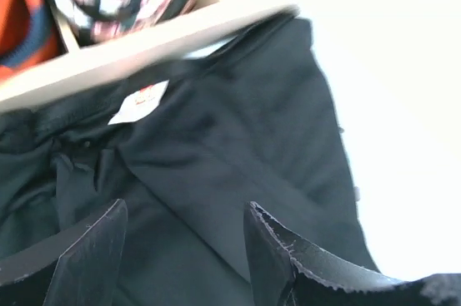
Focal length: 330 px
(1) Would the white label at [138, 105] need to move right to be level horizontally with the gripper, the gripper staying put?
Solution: yes
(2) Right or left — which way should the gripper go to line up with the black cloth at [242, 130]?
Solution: right
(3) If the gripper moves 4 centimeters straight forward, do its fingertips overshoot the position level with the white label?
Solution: no
